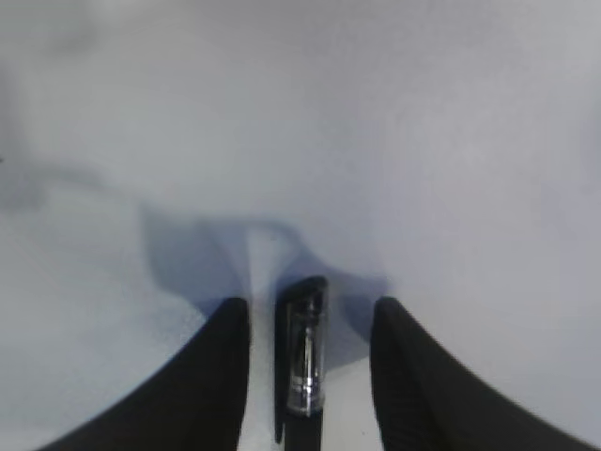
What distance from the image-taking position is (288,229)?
10.7cm

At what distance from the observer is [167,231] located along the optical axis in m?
0.104

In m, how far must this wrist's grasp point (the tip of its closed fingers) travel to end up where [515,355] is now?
0.056

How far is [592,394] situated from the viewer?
0.434ft

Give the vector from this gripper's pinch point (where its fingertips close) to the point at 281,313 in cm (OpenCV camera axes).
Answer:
(-0.7, -0.7, -1.1)

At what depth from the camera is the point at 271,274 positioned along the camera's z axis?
0.110 meters

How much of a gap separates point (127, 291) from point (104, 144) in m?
0.034

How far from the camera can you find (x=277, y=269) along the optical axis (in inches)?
4.30

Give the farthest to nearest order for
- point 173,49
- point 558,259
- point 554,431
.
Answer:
1. point 558,259
2. point 173,49
3. point 554,431

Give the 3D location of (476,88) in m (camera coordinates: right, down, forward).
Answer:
(0.038, -0.026, 0.101)

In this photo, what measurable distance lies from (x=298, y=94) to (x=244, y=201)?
2.6 centimetres

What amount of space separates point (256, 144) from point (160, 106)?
21 mm

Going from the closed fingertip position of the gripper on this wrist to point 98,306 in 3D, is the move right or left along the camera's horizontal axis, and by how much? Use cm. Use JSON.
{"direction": "left", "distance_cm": 4.9}

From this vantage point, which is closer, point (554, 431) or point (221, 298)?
point (554, 431)

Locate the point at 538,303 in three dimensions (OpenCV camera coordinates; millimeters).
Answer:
(61, 24, 120)

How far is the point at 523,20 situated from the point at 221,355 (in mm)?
92

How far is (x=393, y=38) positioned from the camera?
0.315ft

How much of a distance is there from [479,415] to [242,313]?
0.057m

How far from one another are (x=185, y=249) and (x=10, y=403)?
0.059m

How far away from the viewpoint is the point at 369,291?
114 mm

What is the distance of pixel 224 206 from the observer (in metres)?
0.103

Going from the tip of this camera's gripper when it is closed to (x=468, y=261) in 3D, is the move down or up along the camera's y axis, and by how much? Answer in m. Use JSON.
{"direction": "up", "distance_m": 0.019}

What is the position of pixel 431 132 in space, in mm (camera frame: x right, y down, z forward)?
(29, -17, 103)

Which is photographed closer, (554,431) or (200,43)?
(554,431)

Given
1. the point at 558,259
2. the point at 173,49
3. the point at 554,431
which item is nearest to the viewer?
the point at 554,431

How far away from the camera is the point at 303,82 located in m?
0.097
